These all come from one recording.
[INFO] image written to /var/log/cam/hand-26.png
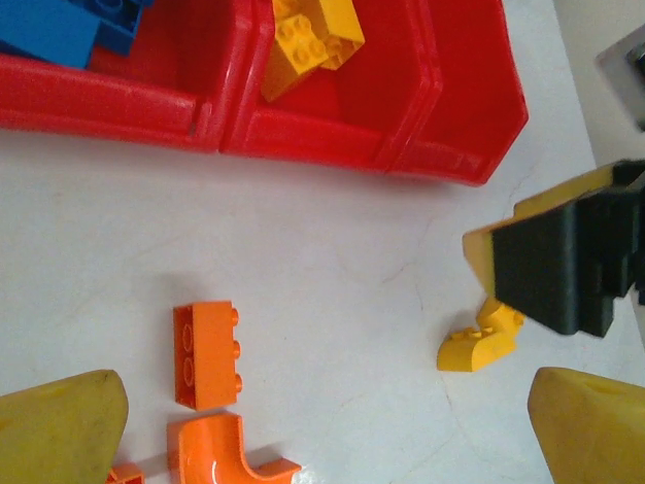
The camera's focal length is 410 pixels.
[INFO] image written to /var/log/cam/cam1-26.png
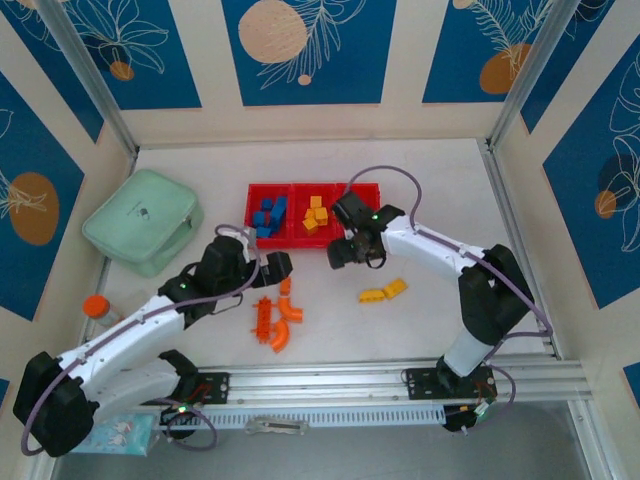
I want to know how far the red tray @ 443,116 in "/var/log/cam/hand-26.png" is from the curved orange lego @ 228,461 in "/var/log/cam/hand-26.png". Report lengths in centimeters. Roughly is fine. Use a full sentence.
As the crow flies, the red tray @ 443,116 in "/var/log/cam/hand-26.png" to the curved orange lego @ 228,461 in "/var/log/cam/hand-26.png" is 32 cm.

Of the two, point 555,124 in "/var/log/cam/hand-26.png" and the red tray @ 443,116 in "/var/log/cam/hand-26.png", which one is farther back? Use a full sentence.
Comparing the red tray @ 443,116 in "/var/log/cam/hand-26.png" and point 555,124 in "/var/log/cam/hand-26.png", the more distant object is point 555,124 in "/var/log/cam/hand-26.png".

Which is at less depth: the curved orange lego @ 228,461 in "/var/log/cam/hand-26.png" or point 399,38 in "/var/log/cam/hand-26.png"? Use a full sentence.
Between point 399,38 in "/var/log/cam/hand-26.png" and the curved orange lego @ 228,461 in "/var/log/cam/hand-26.png", the nearer to the camera turns out to be the curved orange lego @ 228,461 in "/var/log/cam/hand-26.png".

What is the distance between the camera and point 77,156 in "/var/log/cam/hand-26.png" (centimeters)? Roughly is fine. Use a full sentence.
Seen from the camera, point 77,156 in "/var/log/cam/hand-26.png" lies at a depth of 20 cm.

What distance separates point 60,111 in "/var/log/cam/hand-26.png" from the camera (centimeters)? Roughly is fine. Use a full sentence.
Point 60,111 in "/var/log/cam/hand-26.png" appears at a camera distance of 16 cm.

